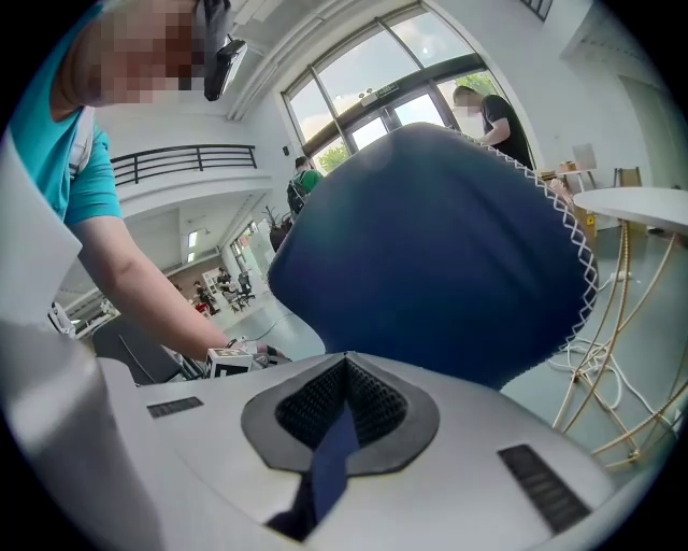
**Find the distance between the spot at pixel (317,253) and the camera. In metres, please. No need to be exact. Return JSON.**
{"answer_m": 0.3}

**Find the distance between the spot at pixel (380,207) and the camera. In metres, please. No need to be exact. Return JSON.**
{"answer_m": 0.2}

**Find the distance between the spot at pixel (352,125) and the camera. In metres, please. No need to be exact. Return JSON.**
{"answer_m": 2.2}

**Find the distance between the spot at pixel (296,147) and the camera. In metres, please. No need to be exact. Return JSON.**
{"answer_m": 2.6}

**Find the distance between the spot at pixel (310,288) and the camera. In metres, please. No need to be exact. Return JSON.**
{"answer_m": 0.3}

**Find the distance between the spot at pixel (263,321) and the camera. In metres, please. No need to be exact. Return JSON.**
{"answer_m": 2.2}

